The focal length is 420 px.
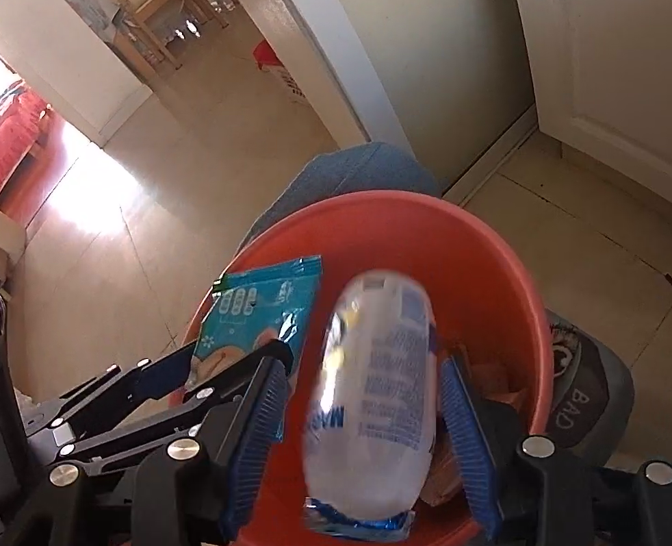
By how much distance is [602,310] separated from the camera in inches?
23.25

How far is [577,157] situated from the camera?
69.6 centimetres

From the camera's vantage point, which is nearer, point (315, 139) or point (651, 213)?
point (651, 213)

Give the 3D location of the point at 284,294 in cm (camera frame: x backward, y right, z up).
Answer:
(-21.8, -2.7, -1.1)

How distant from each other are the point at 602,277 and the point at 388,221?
554 millimetres

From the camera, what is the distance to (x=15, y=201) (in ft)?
8.888

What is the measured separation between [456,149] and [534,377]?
63.4 centimetres

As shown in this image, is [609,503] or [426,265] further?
[426,265]

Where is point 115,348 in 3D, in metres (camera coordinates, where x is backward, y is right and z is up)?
(-1.151, -0.676, -0.231)

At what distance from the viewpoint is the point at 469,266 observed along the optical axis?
227mm

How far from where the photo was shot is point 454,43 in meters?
0.570

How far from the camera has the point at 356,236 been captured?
271 millimetres

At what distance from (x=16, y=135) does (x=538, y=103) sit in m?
3.990

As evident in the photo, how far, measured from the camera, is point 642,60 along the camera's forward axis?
37.0cm

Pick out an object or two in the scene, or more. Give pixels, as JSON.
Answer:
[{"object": "pale packet", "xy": [376, 405]}]

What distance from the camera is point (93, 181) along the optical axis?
1866 millimetres

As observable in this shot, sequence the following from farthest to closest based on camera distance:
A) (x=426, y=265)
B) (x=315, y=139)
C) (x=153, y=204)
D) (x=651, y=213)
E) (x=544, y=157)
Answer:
(x=153, y=204) → (x=315, y=139) → (x=544, y=157) → (x=651, y=213) → (x=426, y=265)

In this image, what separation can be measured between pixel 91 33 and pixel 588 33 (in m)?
2.216
